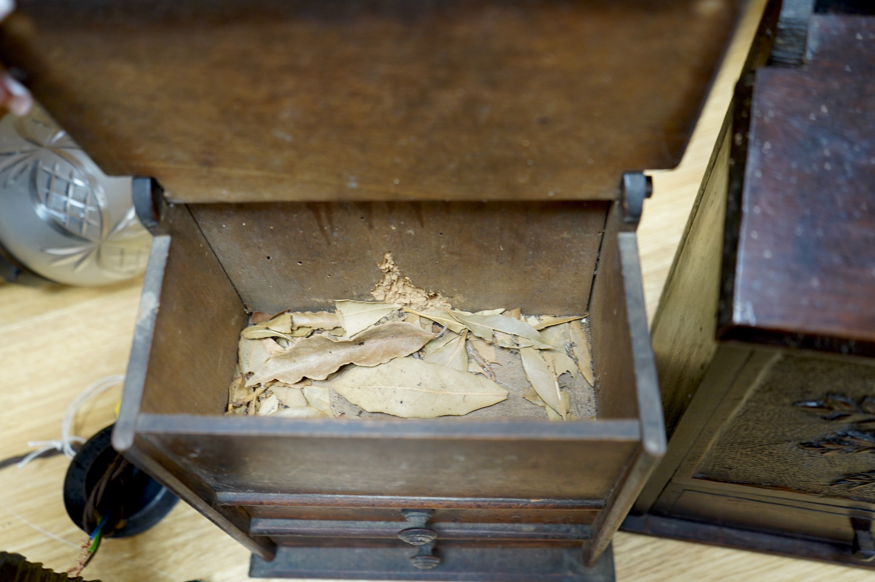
In camera coordinates, the pile of dried leaves near (403, 360) has a depth of 44.9 centimeters.
The object referred to as the drawer front near (438, 515) is roughly 16.6 centimeters long.
The distance between the lens and the drawer front near (438, 515) is 41.0 centimeters.
